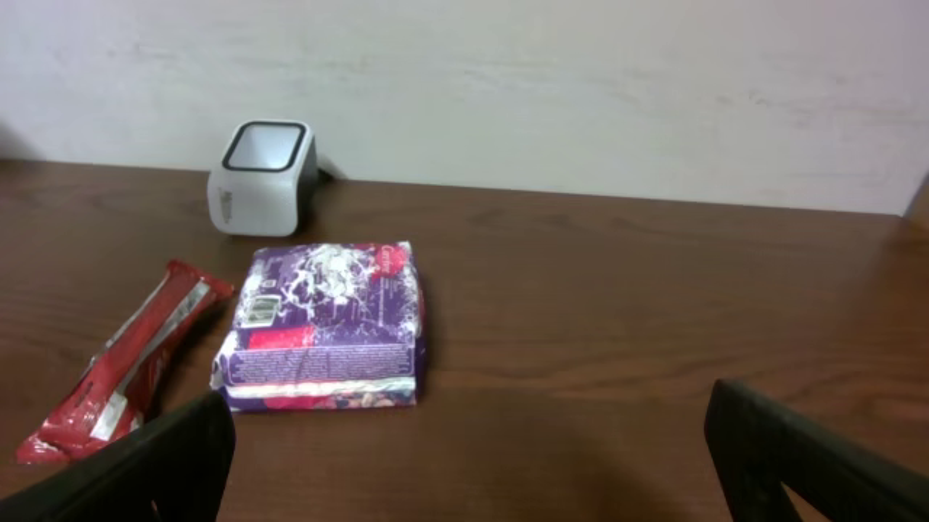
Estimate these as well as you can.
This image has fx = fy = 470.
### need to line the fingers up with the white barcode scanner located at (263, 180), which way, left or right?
left

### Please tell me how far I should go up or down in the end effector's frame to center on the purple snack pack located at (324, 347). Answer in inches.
3.4 down

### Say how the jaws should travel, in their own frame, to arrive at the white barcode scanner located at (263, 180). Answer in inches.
7.6 left, then 1.9 down, then 14.5 forward

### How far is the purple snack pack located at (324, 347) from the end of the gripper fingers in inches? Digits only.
7.6

